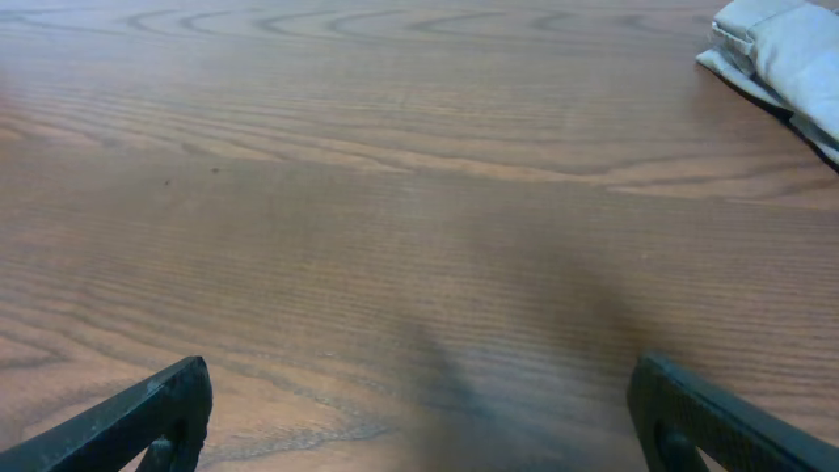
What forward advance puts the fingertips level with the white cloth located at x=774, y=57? 27.4 centimeters
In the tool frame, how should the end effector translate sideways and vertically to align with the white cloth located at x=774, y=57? right by 26.7 centimeters, up by 6.1 centimeters
